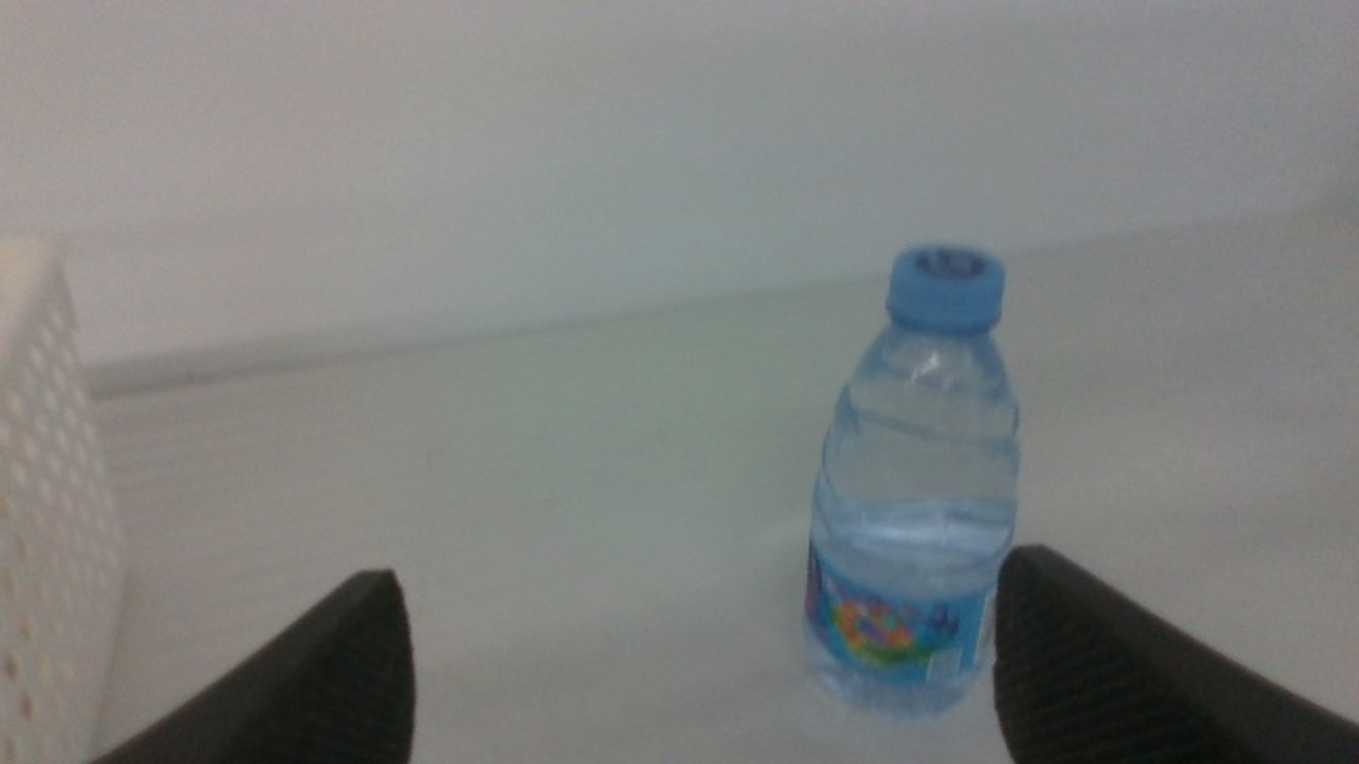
Q1. So which one is bigger in real life, the blue cap at x=945, y=289 or the bottle?
A1. the bottle

Q2. Direction in the image for moving the bottle to the blue cap at x=945, y=289? Answer up or down.
A2. up

